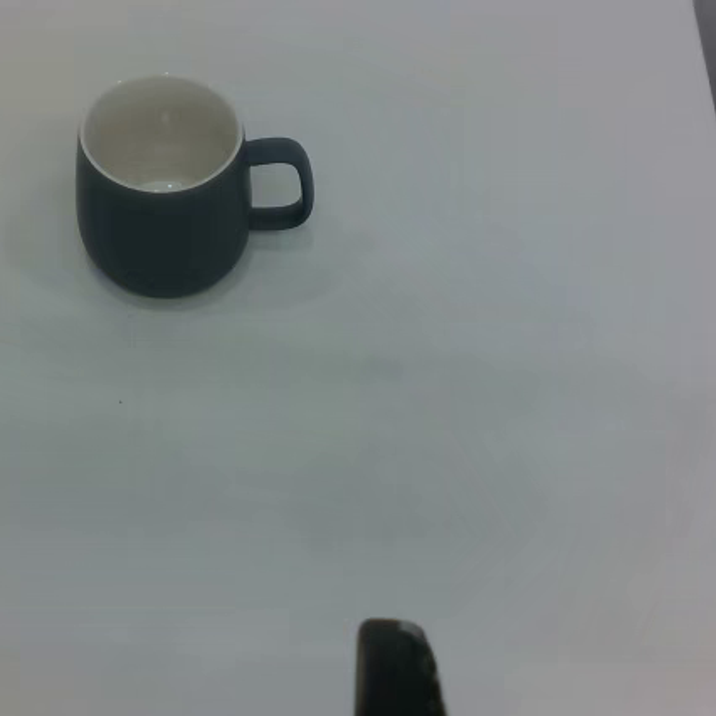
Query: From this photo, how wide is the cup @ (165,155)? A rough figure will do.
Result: about 4 in
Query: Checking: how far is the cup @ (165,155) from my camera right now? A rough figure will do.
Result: about 22 in
